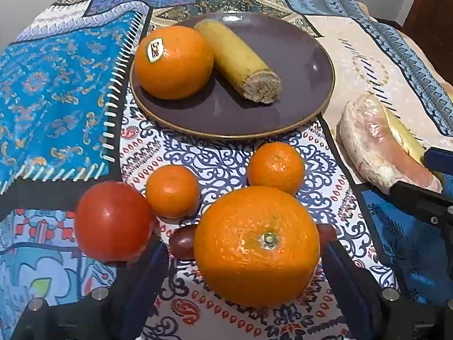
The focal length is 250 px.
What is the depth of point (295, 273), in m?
0.103
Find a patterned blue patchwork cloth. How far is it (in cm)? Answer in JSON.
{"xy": [52, 123], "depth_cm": 17.2}
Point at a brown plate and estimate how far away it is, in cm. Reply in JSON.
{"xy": [215, 112], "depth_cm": 19.5}
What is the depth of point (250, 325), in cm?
11.7
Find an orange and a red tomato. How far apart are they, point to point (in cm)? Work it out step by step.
Orange: pixel (255, 238), depth ~ 10.4 cm
Red tomato: pixel (115, 218), depth ~ 11.4 cm
Gap in the image plane ~ 7.2 cm
Depth gap = 11.4 - 10.4 = 1.0 cm
Straight-line distance = sqrt(gap in the image plane**2 + depth gap**2) = sqrt(7.2**2 + 1.0**2) = 7.3 cm
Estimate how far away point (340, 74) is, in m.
0.239
